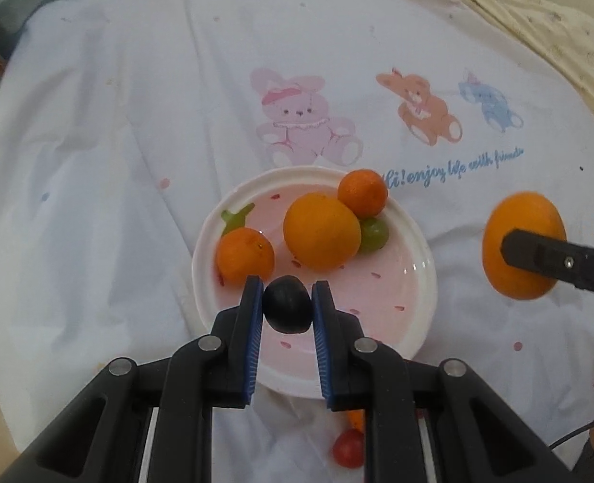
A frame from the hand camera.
**Question:** Which has the lower depth value, the surface at 149,412 or the dark plum seen at 287,304?
**Answer:** the surface at 149,412

**Question:** Which has the lower depth value, the surface at 135,161 or the surface at 58,329?
**Answer:** the surface at 58,329

**Question:** Compute the norm of the vector from the surface at 149,412 to the dark plum seen at 287,304.
**Answer:** about 7 centimeters

**Question:** Say the depth of the surface at 378,184.
**Answer:** about 24 centimeters

**Question:** Quick check: how far is the surface at 284,241 from the surface at 135,161?
**Answer:** about 16 centimeters

**Question:** How far do you reckon the surface at 58,329 is from the surface at 311,276?
**Answer:** about 21 centimeters

**Question:** the depth at the surface at 311,276?
**Answer:** about 25 centimeters

